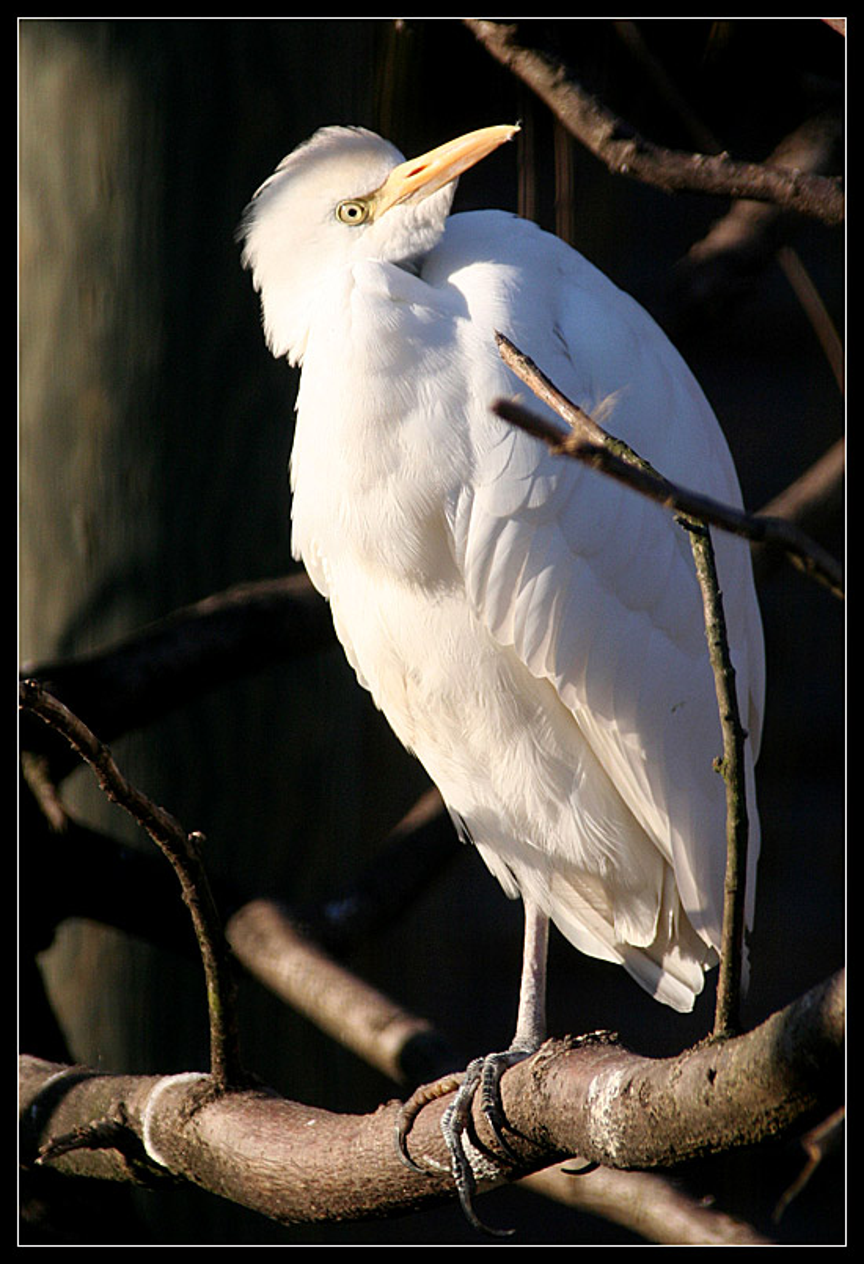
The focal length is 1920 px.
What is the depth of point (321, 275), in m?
0.88
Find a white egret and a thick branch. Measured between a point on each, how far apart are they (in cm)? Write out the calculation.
White egret: pixel (509, 551), depth ≈ 82.1 cm
Thick branch: pixel (366, 1158), depth ≈ 75.7 cm
Gap across the image ≈ 24.8 cm
Depth gap = 82.1 - 75.7 = 6.4 cm
Total distance = sqrt(gap across the image^2 + depth gap^2) = sqrt(24.8^2 + 6.4^2) = 25.6 cm
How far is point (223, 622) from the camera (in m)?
0.91
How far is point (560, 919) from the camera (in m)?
0.95
